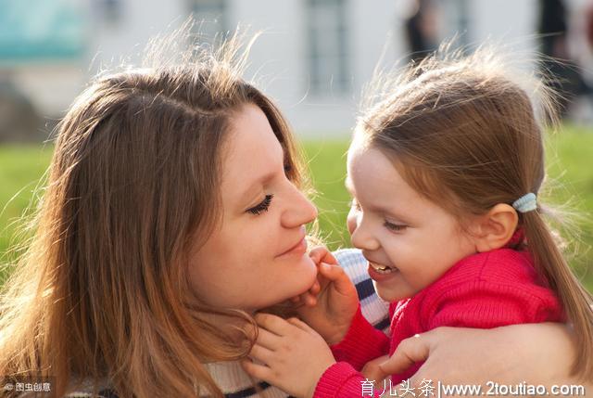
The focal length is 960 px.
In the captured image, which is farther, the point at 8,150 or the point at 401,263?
the point at 8,150

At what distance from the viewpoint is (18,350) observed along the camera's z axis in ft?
8.31

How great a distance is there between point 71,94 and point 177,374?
18.0 meters

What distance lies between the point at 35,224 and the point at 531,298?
4.40 ft

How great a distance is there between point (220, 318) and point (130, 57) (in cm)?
102

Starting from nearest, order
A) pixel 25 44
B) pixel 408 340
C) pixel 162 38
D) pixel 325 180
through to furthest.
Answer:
pixel 408 340, pixel 162 38, pixel 325 180, pixel 25 44

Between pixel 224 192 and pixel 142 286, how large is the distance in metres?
0.31

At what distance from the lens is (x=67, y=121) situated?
254 centimetres

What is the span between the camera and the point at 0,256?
16.3ft

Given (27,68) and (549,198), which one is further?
(27,68)

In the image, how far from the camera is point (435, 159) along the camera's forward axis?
248 cm

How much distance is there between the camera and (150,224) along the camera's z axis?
2389 millimetres

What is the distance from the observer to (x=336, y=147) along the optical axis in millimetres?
8695

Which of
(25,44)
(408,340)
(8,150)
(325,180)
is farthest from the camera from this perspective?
(25,44)

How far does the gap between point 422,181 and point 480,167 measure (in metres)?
0.16

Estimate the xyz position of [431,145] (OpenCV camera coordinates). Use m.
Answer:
(0.35, -0.14, 2.48)

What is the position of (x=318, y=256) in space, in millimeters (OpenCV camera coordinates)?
(60, 159, 2674)

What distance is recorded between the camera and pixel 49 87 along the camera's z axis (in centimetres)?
1925

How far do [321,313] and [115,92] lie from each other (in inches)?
33.0

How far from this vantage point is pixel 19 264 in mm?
2723

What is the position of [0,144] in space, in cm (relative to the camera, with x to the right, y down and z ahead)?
(-522, -96, 1698)

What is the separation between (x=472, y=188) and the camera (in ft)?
8.16

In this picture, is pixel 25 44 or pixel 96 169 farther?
pixel 25 44
